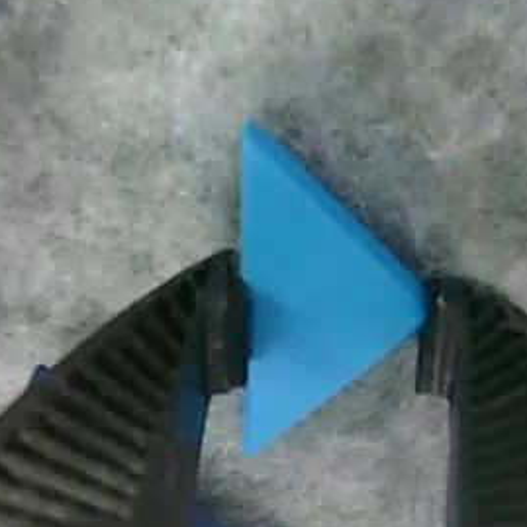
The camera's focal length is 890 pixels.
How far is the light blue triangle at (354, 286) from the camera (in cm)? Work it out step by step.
Physical size ≈ 2.2 cm
Edge pixels: (248, 289), (422, 285)
Apparent size = √((422 − 248)² + (289 − 285)²) = 174 px
Depth = focal length × physical size ÷ apparent size = 890 × 2.2 ÷ 174 = 11.3 cm
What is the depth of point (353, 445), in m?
0.13
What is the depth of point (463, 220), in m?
0.12
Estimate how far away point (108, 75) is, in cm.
11.0
